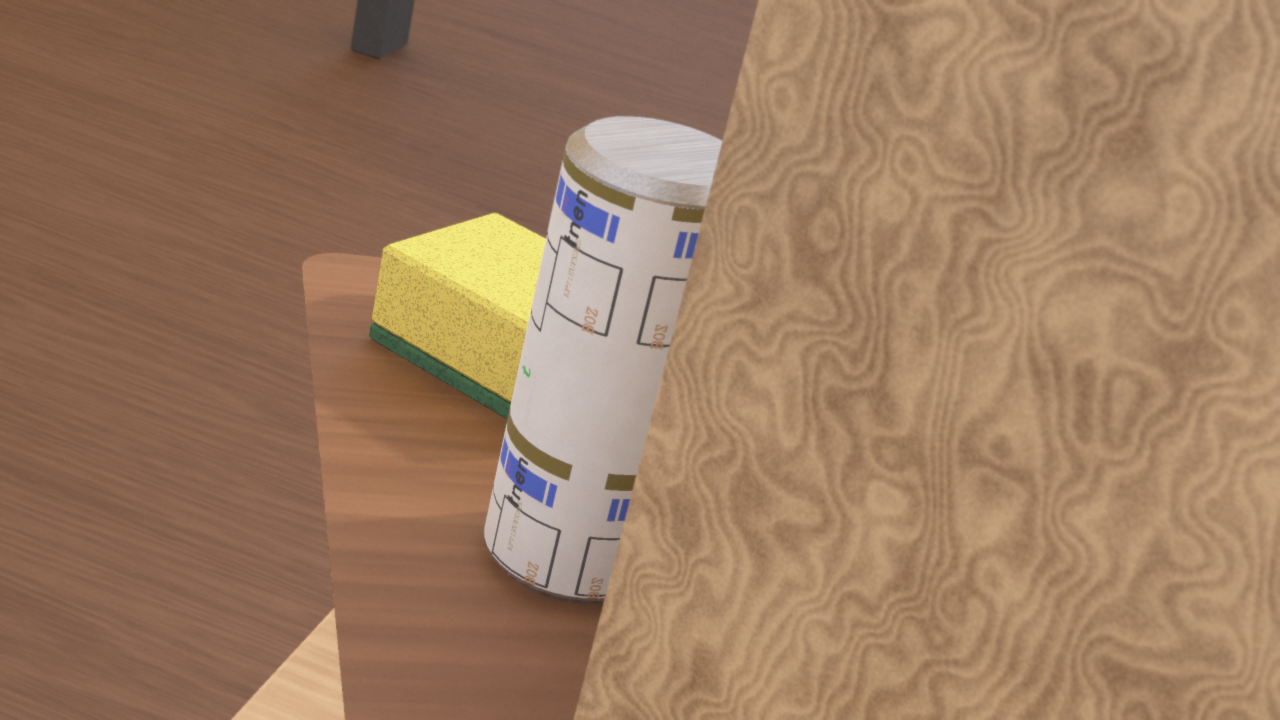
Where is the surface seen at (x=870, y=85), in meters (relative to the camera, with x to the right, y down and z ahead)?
(0.039, -0.046, 0.290)

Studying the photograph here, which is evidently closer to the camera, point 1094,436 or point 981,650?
point 1094,436

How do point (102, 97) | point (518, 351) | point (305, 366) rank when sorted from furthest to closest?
point (102, 97) → point (305, 366) → point (518, 351)

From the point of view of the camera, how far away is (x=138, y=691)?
4.954 feet

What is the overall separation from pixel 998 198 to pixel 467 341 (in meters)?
0.332

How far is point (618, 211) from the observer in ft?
1.454

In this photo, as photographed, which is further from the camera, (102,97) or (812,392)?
(102,97)

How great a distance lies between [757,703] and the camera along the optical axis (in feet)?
1.102

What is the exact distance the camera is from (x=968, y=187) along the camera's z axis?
0.915 ft

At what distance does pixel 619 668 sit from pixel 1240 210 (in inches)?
6.81

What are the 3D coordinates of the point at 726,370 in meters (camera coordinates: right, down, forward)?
(0.016, 0.002, 0.327)

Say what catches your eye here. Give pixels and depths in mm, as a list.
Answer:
- can [596, 350]: 461 mm

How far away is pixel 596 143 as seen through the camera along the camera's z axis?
1.487ft

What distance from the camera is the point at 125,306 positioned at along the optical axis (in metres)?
2.101

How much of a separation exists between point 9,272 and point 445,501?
1737mm

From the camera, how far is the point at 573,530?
48.6 centimetres

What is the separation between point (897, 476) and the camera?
11.82 inches

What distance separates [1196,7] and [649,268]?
0.218 meters
